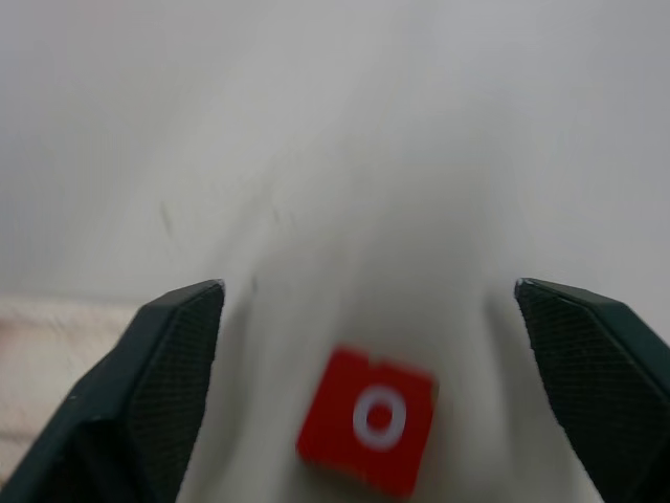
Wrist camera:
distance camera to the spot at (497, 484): 9 cm
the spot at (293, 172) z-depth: 15 cm
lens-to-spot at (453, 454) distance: 10 cm
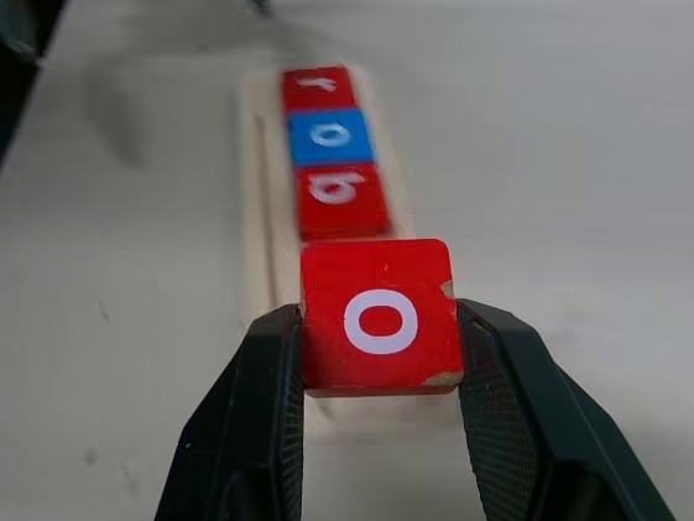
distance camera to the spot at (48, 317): 15 cm
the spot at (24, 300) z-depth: 15 cm
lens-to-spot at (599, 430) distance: 6 cm
